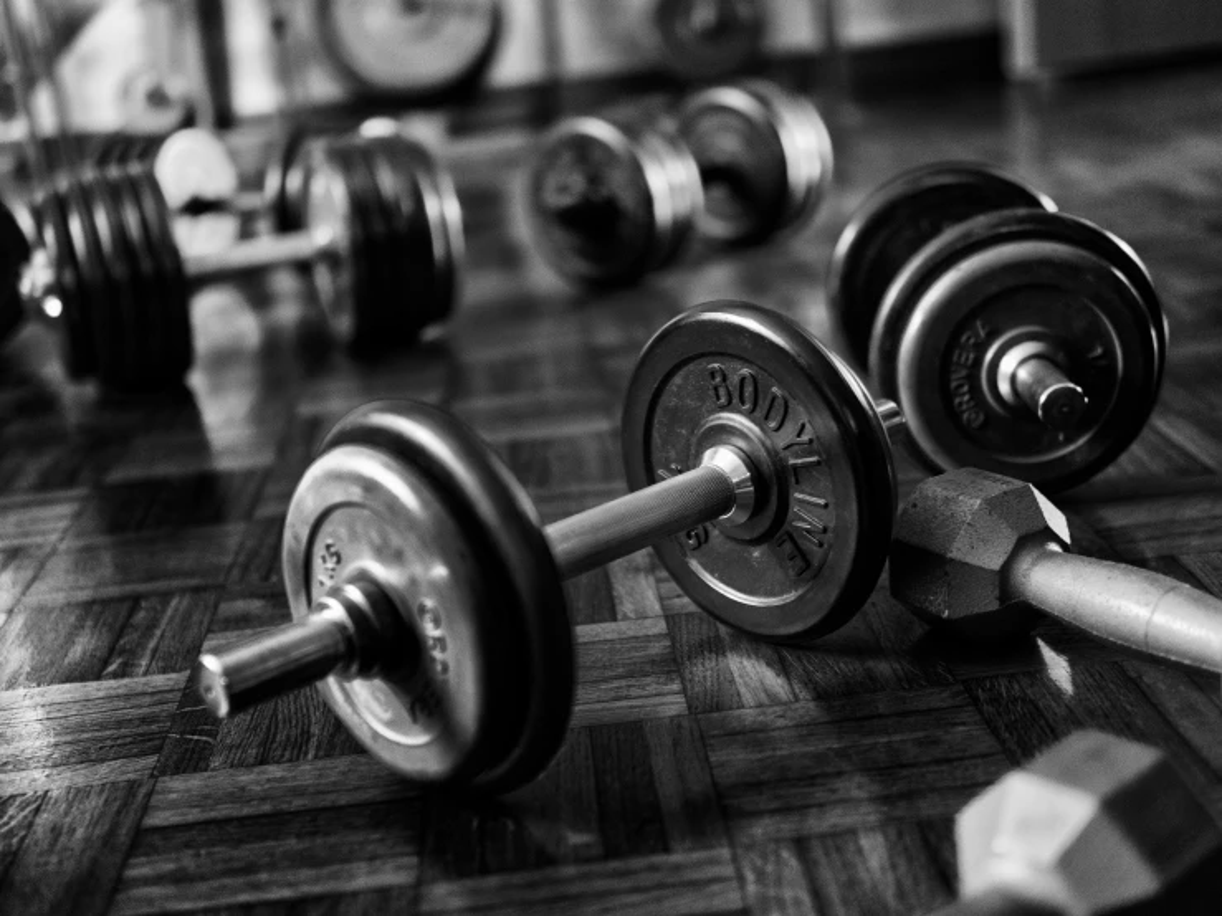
1. Nearer to camera: the hex dumbbell head at (969,549), or the dark metal plate at (457,564)?
Options: the hex dumbbell head | the dark metal plate
the dark metal plate
2. How far is it from the knurled grip at (640,520) over to the dark metal plate at (457,564)?
Options: 131mm | 237mm | 431mm
131mm
3. What distance separates the hex dumbbell head at (969,549) from the dumbbell at (493,576)?
Options: 327mm | 230mm | 661mm | 465mm
230mm
